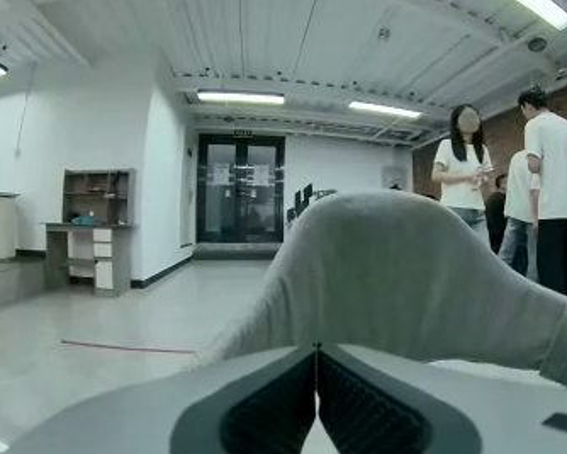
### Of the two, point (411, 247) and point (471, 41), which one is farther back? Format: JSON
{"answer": "point (471, 41)"}

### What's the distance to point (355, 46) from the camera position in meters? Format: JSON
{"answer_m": 2.60}

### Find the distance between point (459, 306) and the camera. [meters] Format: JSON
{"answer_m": 0.31}

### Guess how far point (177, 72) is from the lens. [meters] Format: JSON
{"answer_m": 3.23}

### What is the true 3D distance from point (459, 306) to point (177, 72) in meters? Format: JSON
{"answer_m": 4.15}

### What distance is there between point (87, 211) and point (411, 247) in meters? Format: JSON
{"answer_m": 3.31}

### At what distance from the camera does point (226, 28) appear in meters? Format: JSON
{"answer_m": 2.37}

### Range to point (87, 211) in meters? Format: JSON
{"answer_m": 2.57}

